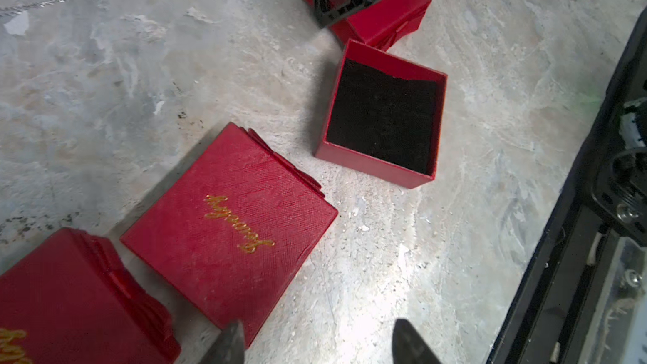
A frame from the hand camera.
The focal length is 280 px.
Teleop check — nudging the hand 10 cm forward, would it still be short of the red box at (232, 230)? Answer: no
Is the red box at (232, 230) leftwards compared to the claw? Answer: yes
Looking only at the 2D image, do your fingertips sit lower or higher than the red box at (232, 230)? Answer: lower
